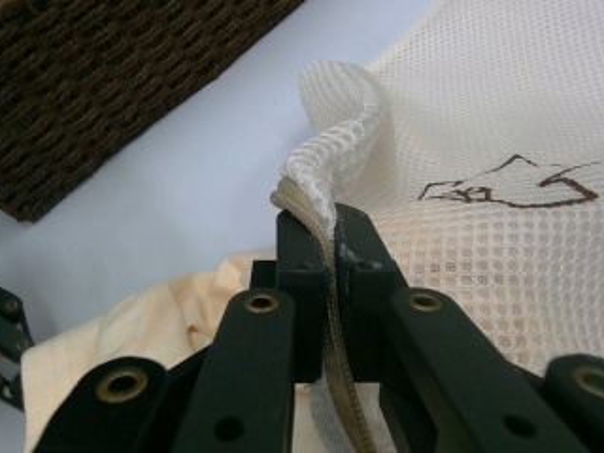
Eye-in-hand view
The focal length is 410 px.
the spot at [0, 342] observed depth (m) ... 0.205
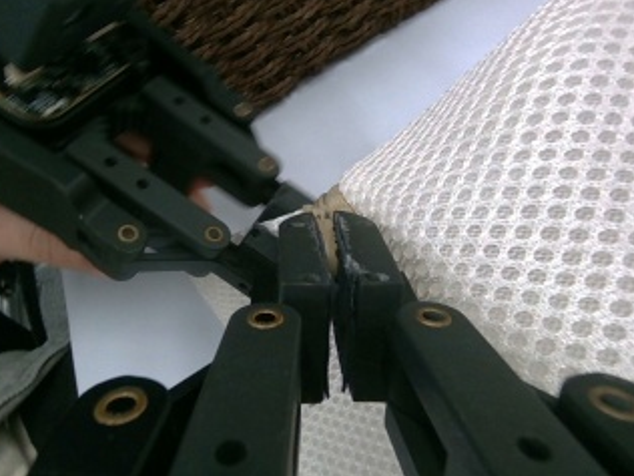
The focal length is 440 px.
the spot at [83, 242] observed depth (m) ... 0.116
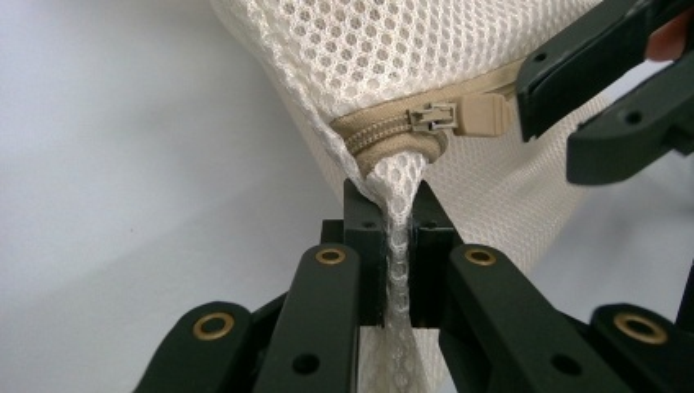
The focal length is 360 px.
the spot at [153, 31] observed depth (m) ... 0.164
